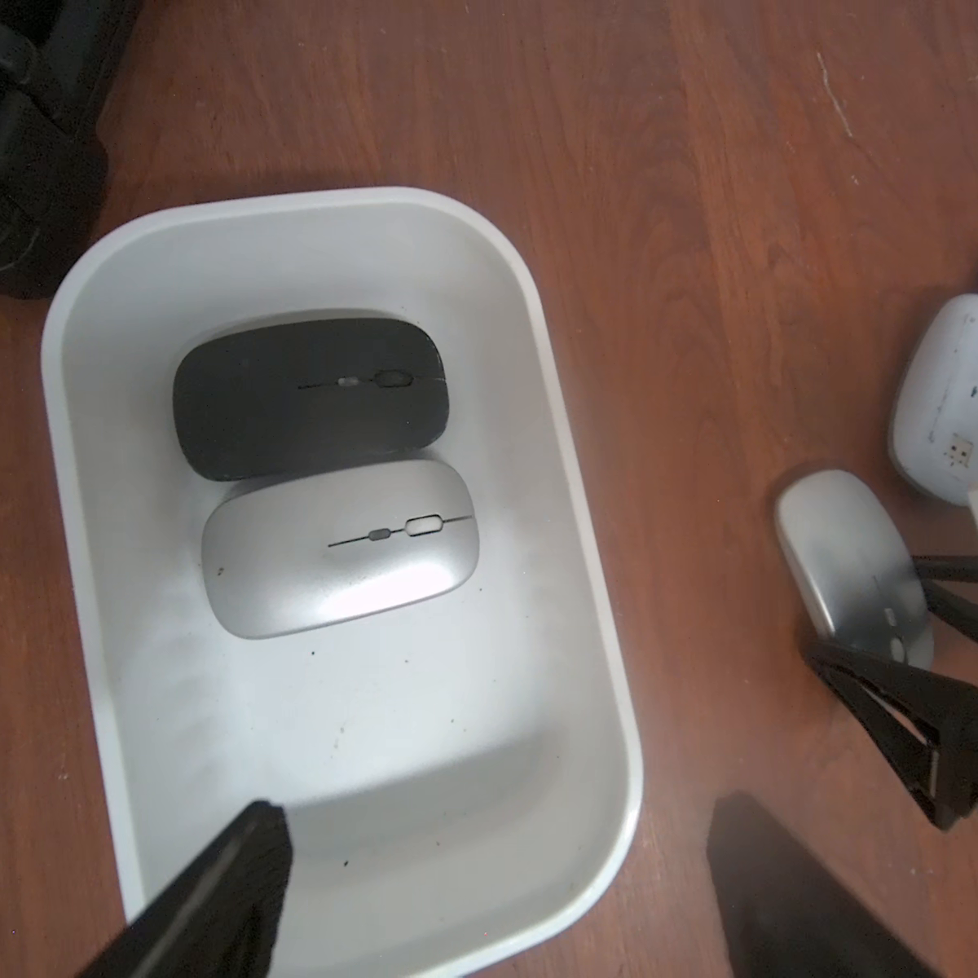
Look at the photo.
**Question:** How far left or right, up or down, and forward or back must the fingertips move to reach the black mouse at pixel (313, 395)? Answer in a sentence.
**Answer:** The black mouse at pixel (313, 395) is 0.077 m to the left, 0.024 m up and 0.154 m forward.

**Question:** If the end effector travels 0.073 m straight along where it's pointed, does it stop short of the silver mouse at pixel (340, 544)? Answer yes or no.
**Answer:** yes

**Question:** The silver mouse at pixel (340, 544), left or right of the fingertips, and how much? Tell me briefly.
**Answer:** Best guess: 0.064 m to the left.

